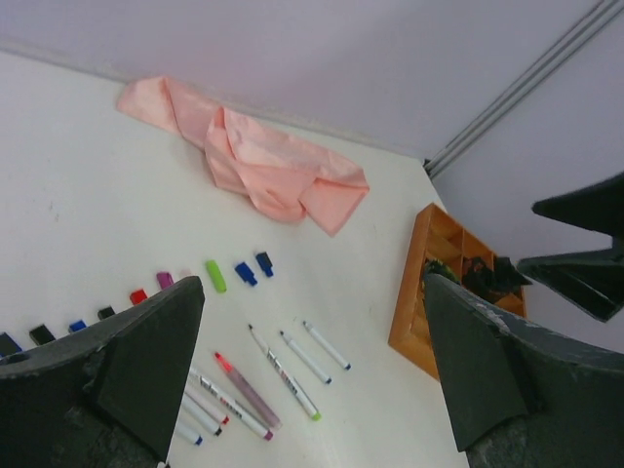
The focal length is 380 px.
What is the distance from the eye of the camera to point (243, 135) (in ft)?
1.997

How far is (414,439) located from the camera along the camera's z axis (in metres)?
0.495

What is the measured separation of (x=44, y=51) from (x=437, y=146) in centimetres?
81.6

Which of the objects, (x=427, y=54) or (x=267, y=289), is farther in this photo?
(x=427, y=54)

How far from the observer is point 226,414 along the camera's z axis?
38.1cm

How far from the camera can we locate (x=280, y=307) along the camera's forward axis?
496 millimetres

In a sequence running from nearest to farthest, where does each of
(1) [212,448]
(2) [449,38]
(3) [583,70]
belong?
(1) [212,448], (2) [449,38], (3) [583,70]

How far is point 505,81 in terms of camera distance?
2.731ft

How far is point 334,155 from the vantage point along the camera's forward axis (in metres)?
0.714

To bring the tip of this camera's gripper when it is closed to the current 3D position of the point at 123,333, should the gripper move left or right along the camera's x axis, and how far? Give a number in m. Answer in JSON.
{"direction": "left", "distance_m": 0.044}

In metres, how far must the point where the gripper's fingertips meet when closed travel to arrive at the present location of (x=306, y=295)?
0.388

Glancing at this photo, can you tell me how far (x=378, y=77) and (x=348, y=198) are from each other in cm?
23.7

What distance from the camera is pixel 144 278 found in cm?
41.9

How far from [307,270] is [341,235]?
0.116 metres

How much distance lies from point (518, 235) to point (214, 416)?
2.424ft

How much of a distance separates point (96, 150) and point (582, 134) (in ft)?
2.805

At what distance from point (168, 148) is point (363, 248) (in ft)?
1.139

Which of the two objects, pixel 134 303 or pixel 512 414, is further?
pixel 134 303

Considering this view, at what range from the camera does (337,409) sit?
45.8 cm

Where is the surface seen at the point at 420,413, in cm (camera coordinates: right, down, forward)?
(14.2, 25.0, 52.3)

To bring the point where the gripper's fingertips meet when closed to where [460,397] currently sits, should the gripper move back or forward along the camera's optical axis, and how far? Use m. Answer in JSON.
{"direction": "back", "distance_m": 0.038}

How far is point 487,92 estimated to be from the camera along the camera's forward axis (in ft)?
2.766

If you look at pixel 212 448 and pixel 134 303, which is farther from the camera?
pixel 134 303

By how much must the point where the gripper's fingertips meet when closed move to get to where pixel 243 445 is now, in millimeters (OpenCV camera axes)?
(-73, 193, 230)

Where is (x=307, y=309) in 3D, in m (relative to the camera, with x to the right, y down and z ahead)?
(-0.014, 0.104, 0.518)

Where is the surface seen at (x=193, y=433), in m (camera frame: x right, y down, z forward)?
(-0.117, 0.189, 0.355)

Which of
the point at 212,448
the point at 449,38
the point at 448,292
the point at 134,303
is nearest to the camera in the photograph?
the point at 448,292
